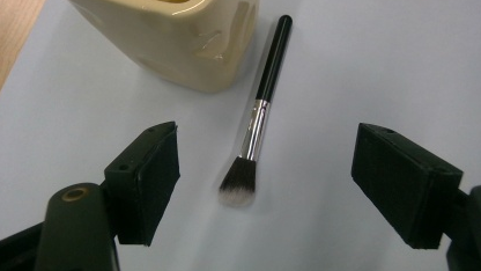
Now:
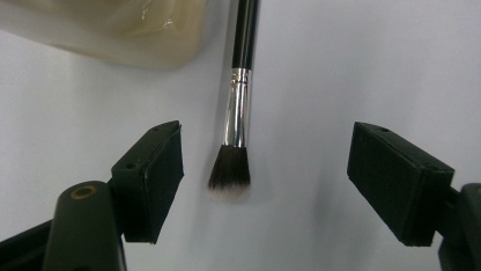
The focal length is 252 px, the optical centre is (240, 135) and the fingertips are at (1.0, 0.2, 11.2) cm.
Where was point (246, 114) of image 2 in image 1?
[261, 133]
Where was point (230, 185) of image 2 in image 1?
[238, 190]
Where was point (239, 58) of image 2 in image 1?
[262, 93]
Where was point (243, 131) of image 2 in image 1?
[256, 147]
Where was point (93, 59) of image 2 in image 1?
[153, 76]
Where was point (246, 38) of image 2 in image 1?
[270, 78]
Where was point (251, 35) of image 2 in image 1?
[274, 76]
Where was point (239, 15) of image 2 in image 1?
[268, 63]
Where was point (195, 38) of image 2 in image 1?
[232, 74]
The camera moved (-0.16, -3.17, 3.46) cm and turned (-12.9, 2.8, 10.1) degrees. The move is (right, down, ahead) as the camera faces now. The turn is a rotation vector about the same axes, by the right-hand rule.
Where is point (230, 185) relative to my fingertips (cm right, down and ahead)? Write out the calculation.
Same point in image 1: (238, 190)
Lens distortion: small
With the camera's turn undone = (238, 190) rotated by (12.9, -2.8, -10.1) degrees = (230, 133)
Shift in y = 133 - 185 = -52 px
Pixels from centre = 133 - 135 = -2 px
Depth = (focal length * move down - pixels from centre * move ahead) / shift = (252 * (-3.17) - (-2) * 3.46) / (-52) = (-798.84 - (-6.92)) / (-52) = -791.92 / (-52) = 15.2 cm
Right of the camera = (x - centre x) * depth / focal length = (230 - 240) * 15.2 / 252 = -0.6 cm
Down from the camera = (y - centre y) * depth / focal length = (185 - 135) * 15.2 / 252 = 3.0 cm
Offset = (right, down, depth) - fingertips = (-0.6, 3.0, 15.2) - (1.0, 0.2, 11.2) = (-1.6, 2.8, 4.0) cm
If I closed now, would that point be between the fingertips? no
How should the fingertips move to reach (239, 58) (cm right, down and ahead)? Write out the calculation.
Same point in image 1: (262, 93)
Lens distortion: small
With the camera's turn undone = (262, 93) rotated by (12.9, -2.8, -10.1) degrees = (237, 29)
Shift in y = 29 - 58 = -29 px
Pixels from centre = 29 - 135 = -106 px
Depth = (focal length * move down - pixels from centre * move ahead) / shift = (252 * (-3.17) - (-106) * 3.46) / (-29) = (-798.84 - (-366.76)) / (-29) = -432.08 / (-29) = 14.9 cm
Right of the camera = (x - centre x) * depth / focal length = (239 - 240) * 14.9 / 252 = -0.1 cm
Down from the camera = (y - centre y) * depth / focal length = (58 - 135) * 14.9 / 252 = -4.6 cm
Offset = (right, down, depth) - fingertips = (-0.1, -4.6, 14.9) - (1.0, 0.2, 11.2) = (-1.1, -4.8, 3.7) cm
If I closed now, would that point be between the fingertips? no
